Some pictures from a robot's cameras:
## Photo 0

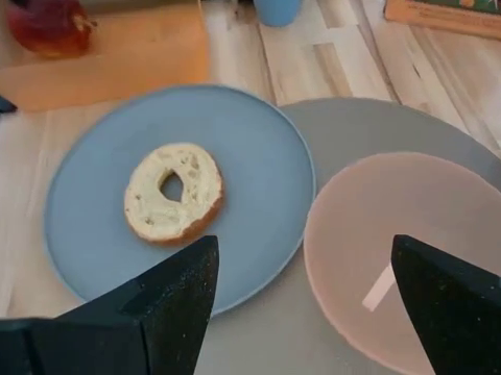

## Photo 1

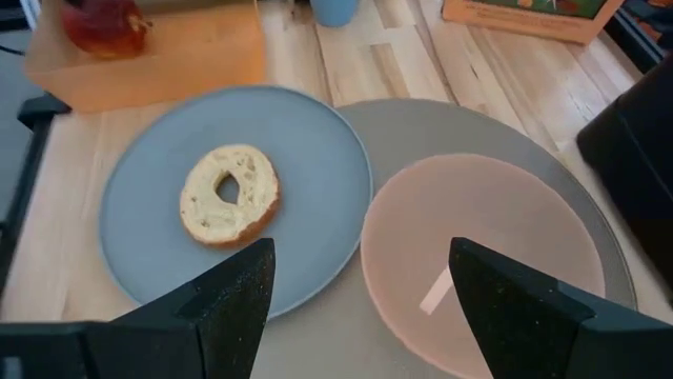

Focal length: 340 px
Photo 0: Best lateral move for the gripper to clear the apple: right.
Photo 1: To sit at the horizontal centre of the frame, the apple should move right.
